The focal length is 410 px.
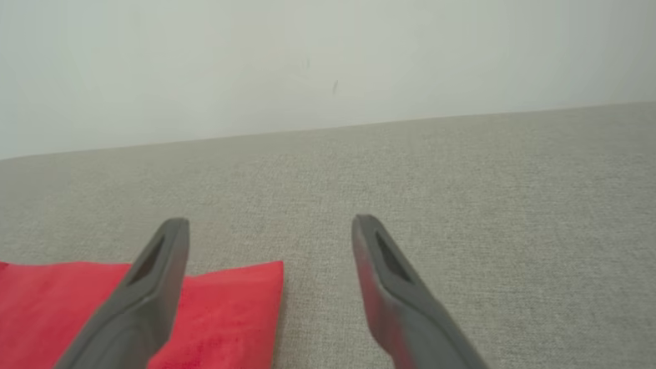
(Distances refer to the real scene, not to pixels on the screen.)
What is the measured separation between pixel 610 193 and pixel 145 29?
580mm

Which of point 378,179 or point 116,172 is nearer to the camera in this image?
point 378,179

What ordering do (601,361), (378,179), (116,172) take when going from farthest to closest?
(116,172) → (378,179) → (601,361)

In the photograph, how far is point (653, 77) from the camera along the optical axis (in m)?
0.518

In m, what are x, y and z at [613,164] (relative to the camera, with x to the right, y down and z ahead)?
(0.194, -0.013, 0.297)

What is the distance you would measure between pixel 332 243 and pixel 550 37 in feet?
1.381

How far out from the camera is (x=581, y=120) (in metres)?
0.375

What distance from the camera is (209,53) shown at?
58.0 cm

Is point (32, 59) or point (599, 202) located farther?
point (32, 59)

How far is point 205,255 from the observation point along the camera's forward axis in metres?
0.263

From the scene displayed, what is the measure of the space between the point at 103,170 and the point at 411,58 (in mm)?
396

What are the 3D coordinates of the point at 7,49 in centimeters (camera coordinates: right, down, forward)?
(-51.7, -22.1, 62.0)

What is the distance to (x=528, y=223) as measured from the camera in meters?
0.249

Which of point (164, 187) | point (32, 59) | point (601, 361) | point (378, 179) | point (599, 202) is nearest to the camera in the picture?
point (601, 361)

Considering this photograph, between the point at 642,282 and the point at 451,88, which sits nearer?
the point at 642,282

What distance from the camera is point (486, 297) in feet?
0.677

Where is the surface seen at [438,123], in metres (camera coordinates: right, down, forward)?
(0.106, -0.059, 0.413)

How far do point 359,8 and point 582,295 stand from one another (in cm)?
43.4

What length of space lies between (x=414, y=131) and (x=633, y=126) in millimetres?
171

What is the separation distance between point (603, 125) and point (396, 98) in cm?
26.3

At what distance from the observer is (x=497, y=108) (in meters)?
0.561

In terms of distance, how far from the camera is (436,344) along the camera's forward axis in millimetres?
73

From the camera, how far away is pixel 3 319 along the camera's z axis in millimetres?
189
